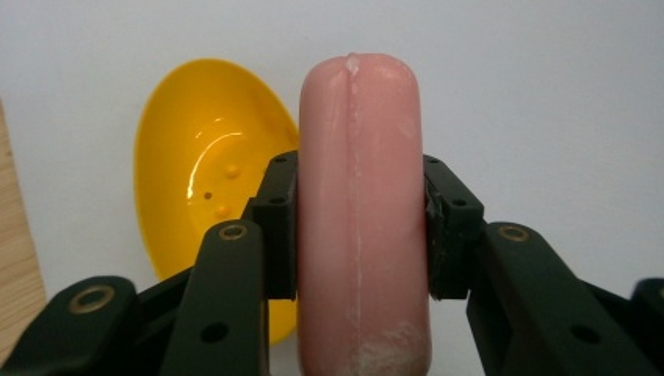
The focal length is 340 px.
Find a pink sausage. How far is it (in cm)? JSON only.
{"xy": [362, 295], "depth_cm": 7.2}
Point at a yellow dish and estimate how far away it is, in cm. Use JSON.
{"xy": [218, 126], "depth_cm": 17.0}
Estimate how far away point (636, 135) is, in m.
0.217
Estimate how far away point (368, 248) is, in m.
0.074
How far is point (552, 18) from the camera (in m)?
0.247
